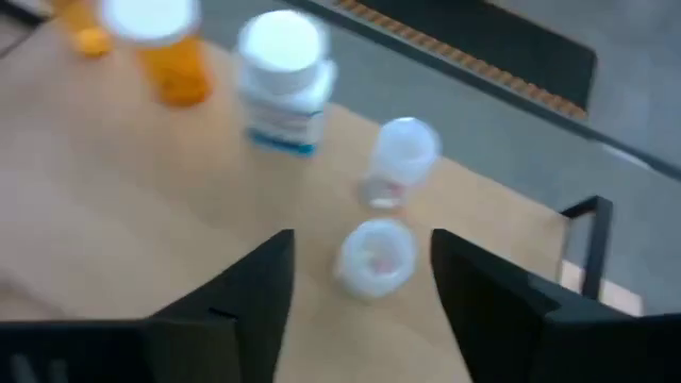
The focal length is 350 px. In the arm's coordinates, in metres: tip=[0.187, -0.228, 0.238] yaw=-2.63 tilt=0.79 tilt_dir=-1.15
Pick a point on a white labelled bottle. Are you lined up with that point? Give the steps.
White labelled bottle: at (283, 78)
Spot straight below the gripper: (339, 296)
Error right in the image: about -0.035 m
Error up in the image: about 0.089 m
Image right, in the arm's axes = (cos(yaw), sin(yaw)) = (cos(-2.63), sin(-2.63)) = (-0.872, -0.490)
Image up, in the arm's axes = (-sin(yaw), cos(yaw)) = (0.490, -0.872)
Move = error right * image right + error up * image up = -0.035 * (-0.872, -0.490) + 0.089 * (0.490, -0.872) = (0.074, -0.060) m
New position = tip + move = (0.187, -0.228) + (0.074, -0.060) = (0.261, -0.288) m
Distance to move = sqrt(0.074^2 + (-0.060)^2) = 0.095 m
Lined up (within 0.02 m)? 0.095 >= 0.02, so no
